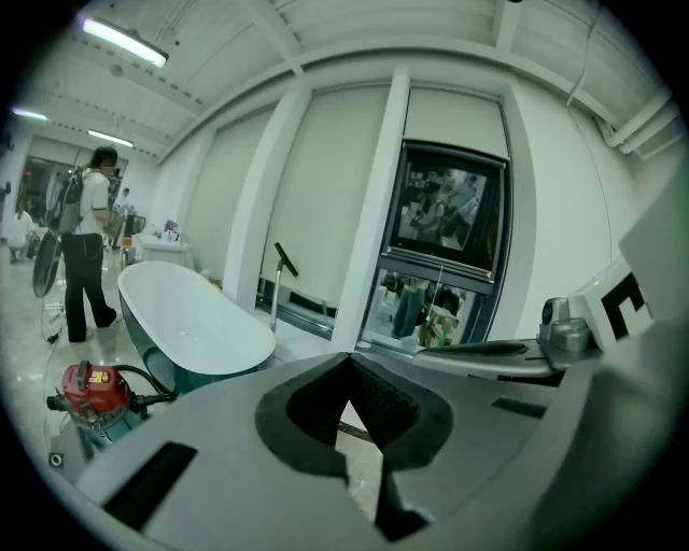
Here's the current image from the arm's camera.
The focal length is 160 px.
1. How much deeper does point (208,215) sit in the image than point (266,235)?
29.2 cm
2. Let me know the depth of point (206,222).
150.6 cm
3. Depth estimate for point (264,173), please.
101.9 cm
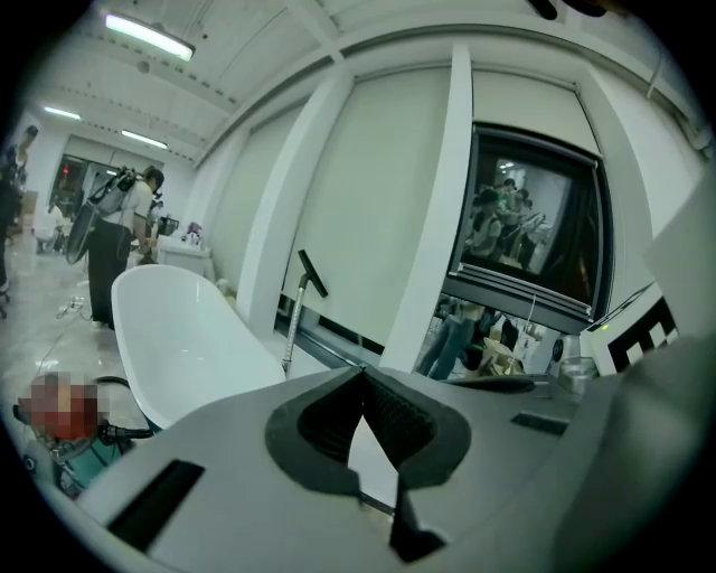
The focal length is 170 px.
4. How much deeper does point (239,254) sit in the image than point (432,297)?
88.5 cm
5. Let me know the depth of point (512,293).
53.4 cm
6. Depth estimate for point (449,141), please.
42.1 cm
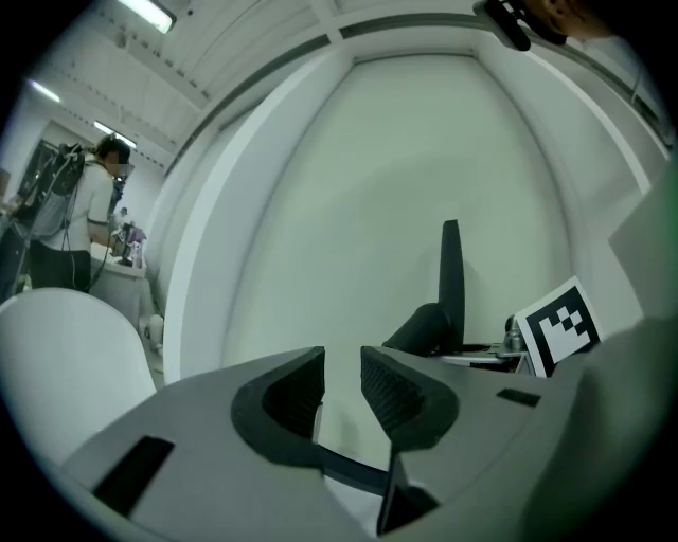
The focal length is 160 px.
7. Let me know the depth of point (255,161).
38.3 cm
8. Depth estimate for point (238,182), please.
36.1 cm
